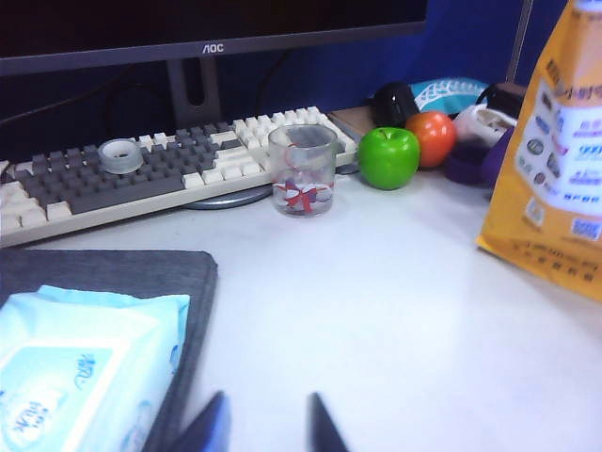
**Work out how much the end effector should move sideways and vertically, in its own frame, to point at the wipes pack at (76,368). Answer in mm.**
left by 122, down by 107

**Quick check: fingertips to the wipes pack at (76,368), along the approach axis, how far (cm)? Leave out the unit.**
10.6

